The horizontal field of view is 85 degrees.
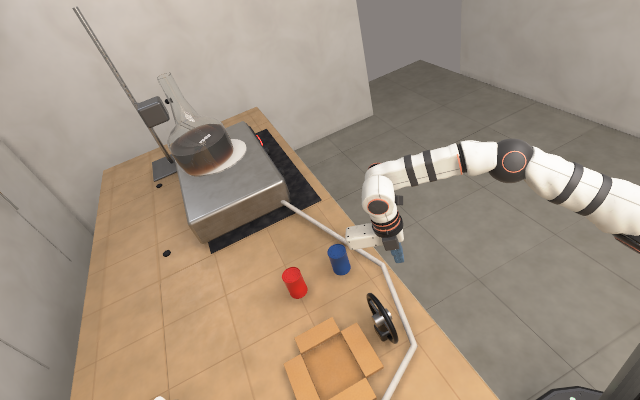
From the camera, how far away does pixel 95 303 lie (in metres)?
1.475

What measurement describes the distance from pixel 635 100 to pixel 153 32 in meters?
3.593

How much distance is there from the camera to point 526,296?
6.343ft

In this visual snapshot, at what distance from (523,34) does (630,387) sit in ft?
10.034

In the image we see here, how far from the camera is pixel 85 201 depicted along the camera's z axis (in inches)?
121.18

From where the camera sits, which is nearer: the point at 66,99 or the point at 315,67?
the point at 66,99

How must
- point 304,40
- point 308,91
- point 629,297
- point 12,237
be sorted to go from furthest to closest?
1. point 308,91
2. point 304,40
3. point 12,237
4. point 629,297

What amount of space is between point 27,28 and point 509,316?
11.451 feet

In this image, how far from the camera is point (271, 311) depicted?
1239mm

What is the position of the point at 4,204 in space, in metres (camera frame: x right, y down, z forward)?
(-2.085, 0.030, 2.306)

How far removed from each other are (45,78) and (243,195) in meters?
2.083

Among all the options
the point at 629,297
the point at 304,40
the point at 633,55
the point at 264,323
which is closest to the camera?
the point at 264,323

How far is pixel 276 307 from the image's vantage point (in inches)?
49.06

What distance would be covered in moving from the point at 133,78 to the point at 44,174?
1.081m

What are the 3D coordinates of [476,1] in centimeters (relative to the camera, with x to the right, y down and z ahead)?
(153.5, -194.6, 342.3)

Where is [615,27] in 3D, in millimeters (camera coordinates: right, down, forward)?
(2079, -1214, 2456)

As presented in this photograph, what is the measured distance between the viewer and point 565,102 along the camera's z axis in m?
3.043

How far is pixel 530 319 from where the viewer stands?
6.027 ft

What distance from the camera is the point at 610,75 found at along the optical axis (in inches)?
103.21

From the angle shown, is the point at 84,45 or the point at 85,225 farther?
the point at 85,225

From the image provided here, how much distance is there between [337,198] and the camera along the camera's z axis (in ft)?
9.619

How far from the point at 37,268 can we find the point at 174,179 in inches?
46.63
